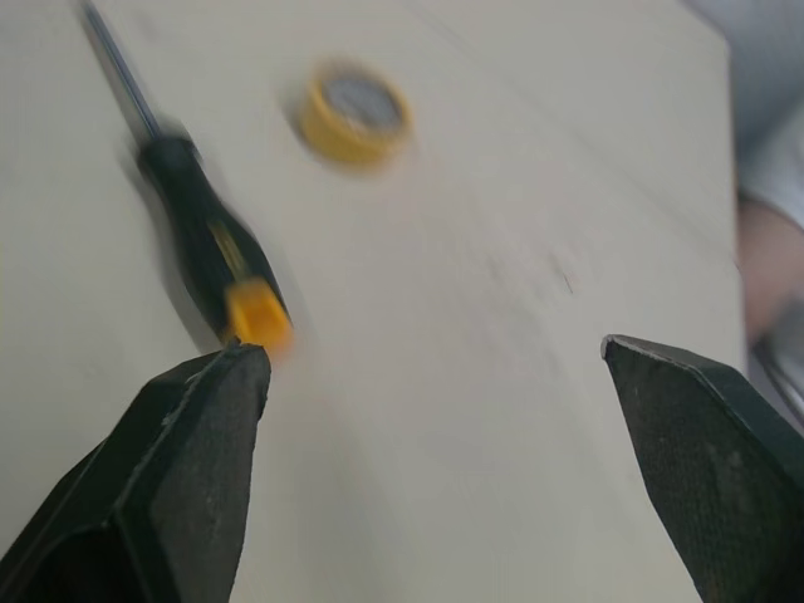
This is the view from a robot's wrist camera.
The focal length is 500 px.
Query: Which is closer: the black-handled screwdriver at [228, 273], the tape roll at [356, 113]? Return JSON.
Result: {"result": "black-handled screwdriver"}
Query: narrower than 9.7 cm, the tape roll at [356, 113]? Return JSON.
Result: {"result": true}
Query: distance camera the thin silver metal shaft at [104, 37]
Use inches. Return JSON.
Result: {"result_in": 7.3}
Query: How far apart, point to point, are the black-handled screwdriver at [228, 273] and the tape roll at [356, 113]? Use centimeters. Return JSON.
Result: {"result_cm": 9.9}
